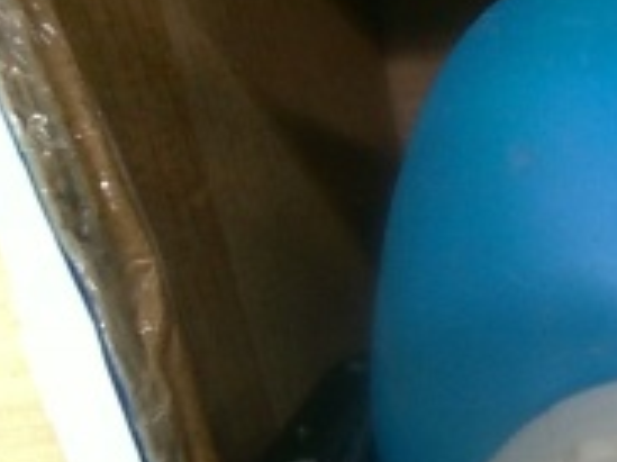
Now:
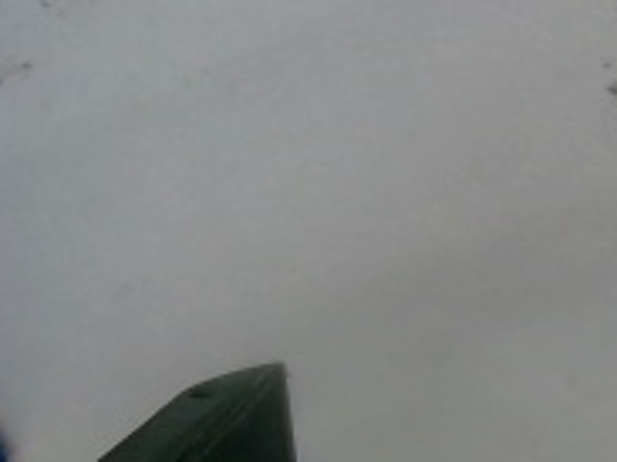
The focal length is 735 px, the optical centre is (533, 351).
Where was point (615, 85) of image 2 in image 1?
out of view
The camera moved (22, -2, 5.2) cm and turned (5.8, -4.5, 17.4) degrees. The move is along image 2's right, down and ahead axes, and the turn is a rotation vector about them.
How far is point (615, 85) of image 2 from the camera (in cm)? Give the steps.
Same point in image 1: out of view, so can't triangulate
Estimated depth: about 17.3 cm
